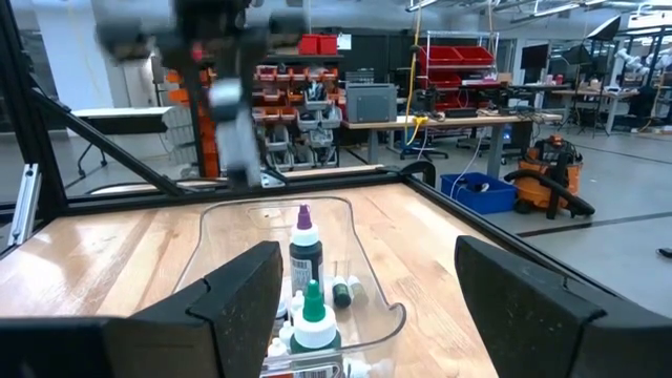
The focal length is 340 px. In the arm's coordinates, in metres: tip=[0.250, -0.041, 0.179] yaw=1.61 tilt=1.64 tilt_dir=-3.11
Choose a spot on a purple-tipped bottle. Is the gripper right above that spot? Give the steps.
Purple-tipped bottle: pixel (307, 258)
Where the gripper would land: below the picture
Gap right in the picture ≈ -0.038 m
Gap up in the picture ≈ 0.156 m
Picture right, in the arm's axes = (cos(yaw), sin(yaw)) = (cos(1.61), sin(1.61)) = (-0.039, 0.999)
Picture up, in the arm's axes = (-sin(yaw), cos(yaw)) = (-0.999, -0.039)
Move = gap right × picture right + gap up × picture up = -0.038 × (-0.039, 0.999) + 0.156 × (-0.999, -0.039) = (-0.154, -0.044) m
New position = tip + move = (0.250, -0.041) + (-0.154, -0.044) = (0.096, -0.085) m
Length of the move = √((-0.154)² + (-0.044)²) = 0.160 m
Lined up (within 0.02 m)? 0.160 ≥ 0.02, so no
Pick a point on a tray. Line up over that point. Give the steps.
Tray: pixel (368, 351)
Where the gripper would land: below the picture
Gap right in the picture ≈ 0.013 m
Gap up in the picture ≈ 0.147 m
Picture right, in the arm's axes = (cos(yaw), sin(yaw)) = (cos(1.61), sin(1.61)) = (-0.039, 0.999)
Picture up, in the arm's axes = (-sin(yaw), cos(yaw)) = (-0.999, -0.039)
Move = gap right × picture right + gap up × picture up = 0.013 × (-0.039, 0.999) + 0.147 × (-0.999, -0.039) = (-0.147, 0.007) m
New position = tip + move = (0.250, -0.041) + (-0.147, 0.007) = (0.103, -0.034) m
Length of the move = √((-0.147)² + 0.007²) = 0.147 m
Lined up before the move (within 0.02 m)? 0.147 ≥ 0.02, so no
